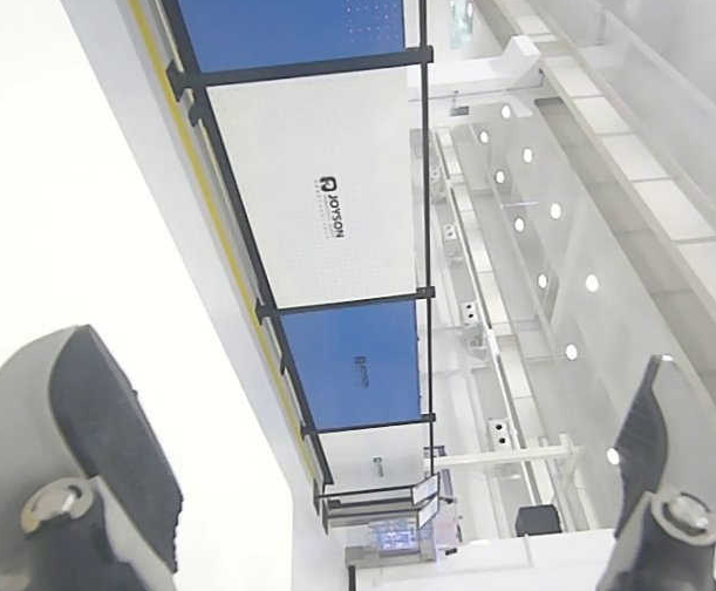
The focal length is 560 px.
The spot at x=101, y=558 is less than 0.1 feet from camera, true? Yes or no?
No.
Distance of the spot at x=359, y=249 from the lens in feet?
8.7
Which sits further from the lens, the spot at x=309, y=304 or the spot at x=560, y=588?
spot at x=560, y=588
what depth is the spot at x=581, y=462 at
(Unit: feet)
16.0
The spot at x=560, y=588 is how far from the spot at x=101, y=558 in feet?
14.5
